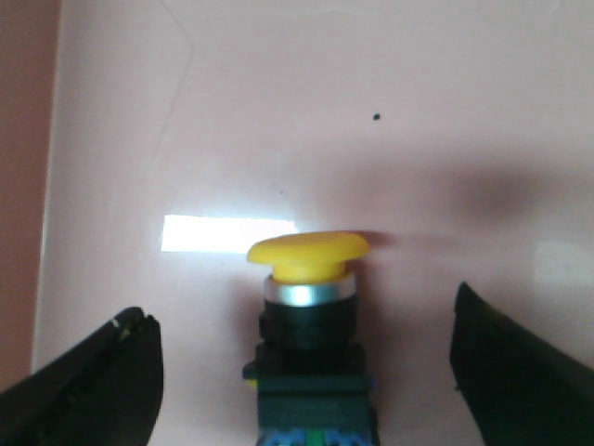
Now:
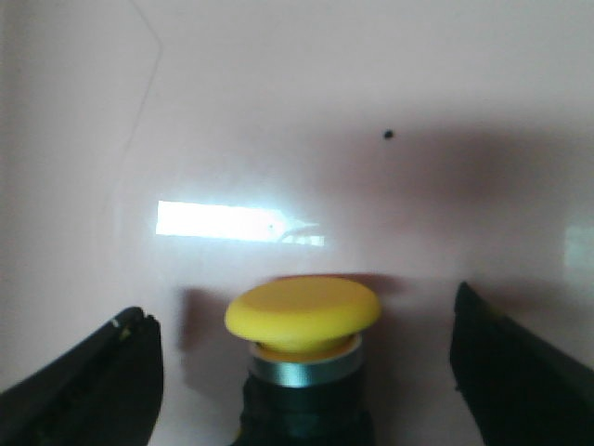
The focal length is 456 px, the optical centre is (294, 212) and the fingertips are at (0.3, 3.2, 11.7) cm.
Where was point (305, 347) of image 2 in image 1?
[310, 274]
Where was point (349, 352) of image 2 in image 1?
[345, 280]
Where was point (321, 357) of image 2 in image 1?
[323, 282]
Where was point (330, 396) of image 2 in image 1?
[330, 313]
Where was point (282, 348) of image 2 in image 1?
[291, 277]
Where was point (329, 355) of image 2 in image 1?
[329, 281]
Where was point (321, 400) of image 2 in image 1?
[323, 317]
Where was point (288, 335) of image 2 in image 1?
[296, 264]
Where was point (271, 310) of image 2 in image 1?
[282, 245]
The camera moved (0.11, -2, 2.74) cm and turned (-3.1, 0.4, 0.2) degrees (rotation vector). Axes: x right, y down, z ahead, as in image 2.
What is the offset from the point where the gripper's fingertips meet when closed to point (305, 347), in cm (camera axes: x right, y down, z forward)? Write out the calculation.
Match in image 1: (310, 274)
Lens distortion: small
With the camera's turn undone = (310, 274) rotated by (3.1, -0.4, -0.2) degrees = (307, 249)
Shift in y = 249 - 347 = -98 px
Pixels from centre = 249 - 212 = 37 px
Depth = (focal length * move down - pixels from centre * move ahead) / shift = (456 * (-2) - 37 * 2.74) / (-98) = (-912 - 101.38) / (-98) = -1013.38 / (-98) = 10.3 cm
Right of the camera = (x - centre x) * depth / focal length = (305 - 294) * 10.3 / 456 = 0.2 cm
Down from the camera = (y - centre y) * depth / focal length = (347 - 212) * 10.3 / 456 = 3.0 cm
Offset = (right, down, depth) - fingertips = (0.2, 3.0, 10.3) - (0.3, 3.2, 11.7) = (-0.1, -0.2, -1.4) cm
Between the fingers? yes
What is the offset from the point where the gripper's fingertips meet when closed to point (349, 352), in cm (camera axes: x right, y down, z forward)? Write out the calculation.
Match in image 1: (345, 280)
Lens distortion: small
With the camera's turn undone = (345, 280) rotated by (3.1, -0.4, -0.2) degrees = (342, 255)
Shift in y = 255 - 352 = -97 px
Pixels from centre = 255 - 212 = 43 px
Depth = (focal length * move down - pixels from centre * move ahead) / shift = (456 * (-2) - 43 * 2.74) / (-97) = (-912 - 117.82) / (-97) = -1029.82 / (-97) = 10.6 cm
Right of the camera = (x - centre x) * depth / focal length = (349 - 294) * 10.6 / 456 = 1.3 cm
Down from the camera = (y - centre y) * depth / focal length = (352 - 212) * 10.6 / 456 = 3.3 cm
Offset = (right, down, depth) - fingertips = (1.3, 3.3, 10.6) - (0.3, 3.2, 11.7) = (1.0, 0.1, -1.1) cm
Between the fingers? yes
